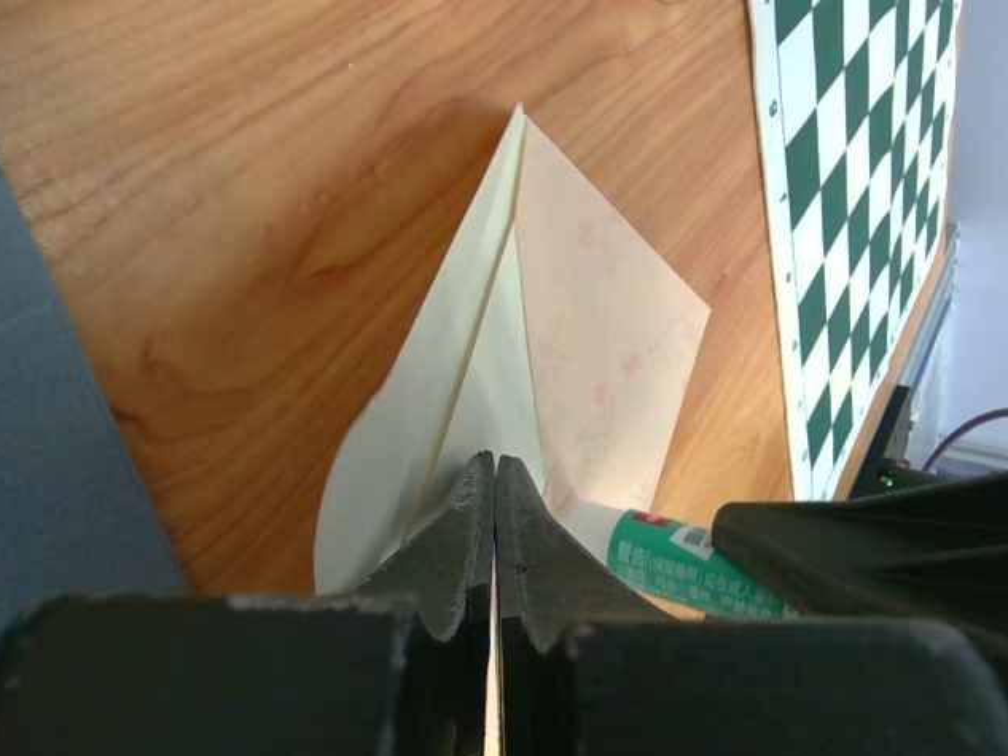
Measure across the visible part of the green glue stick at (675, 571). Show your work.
Real span ≈ 1.8 cm
Edge pixels: (667, 598), (690, 525)
Span in the image = √((690 − 667)² + (598 − 525)²) = 77 px
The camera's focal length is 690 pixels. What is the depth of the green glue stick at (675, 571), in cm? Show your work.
Depth = focal length × real span / span in the image = 690 × 1.8 / 77 = 16.1 cm
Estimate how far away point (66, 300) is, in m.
0.09
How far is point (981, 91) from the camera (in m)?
0.56
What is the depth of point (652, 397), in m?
0.21
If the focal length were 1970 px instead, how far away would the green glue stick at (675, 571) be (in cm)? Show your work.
Depth = focal length × real span / span in the image = 1970 × 1.8 / 77 = 46.1 cm
